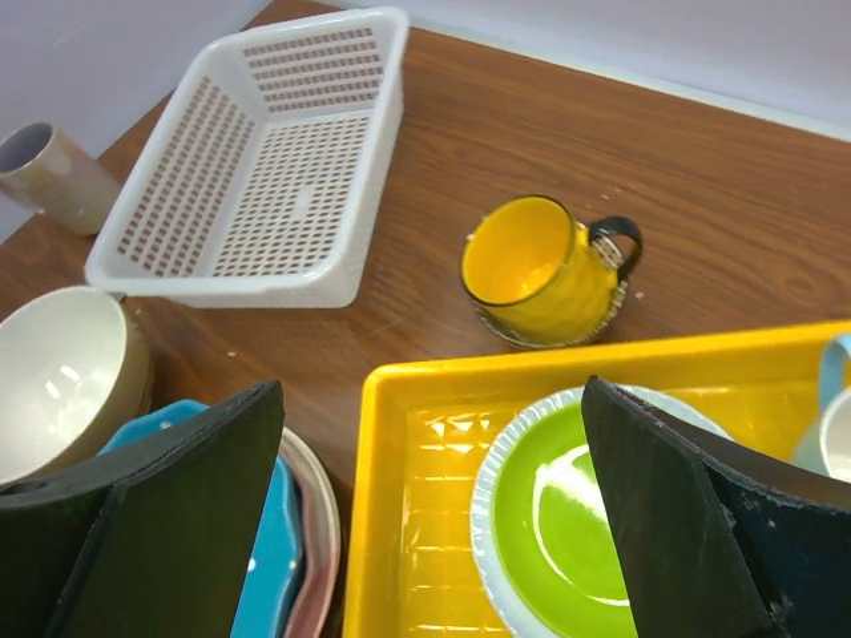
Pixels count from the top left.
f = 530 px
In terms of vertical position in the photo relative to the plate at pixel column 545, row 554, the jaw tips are further up.
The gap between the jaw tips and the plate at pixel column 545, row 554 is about 232 millimeters.
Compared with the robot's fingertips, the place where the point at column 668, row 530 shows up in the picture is lower.
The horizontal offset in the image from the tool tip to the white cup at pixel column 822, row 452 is 193 millimeters to the right.
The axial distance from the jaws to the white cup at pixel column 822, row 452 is 35 millimeters.
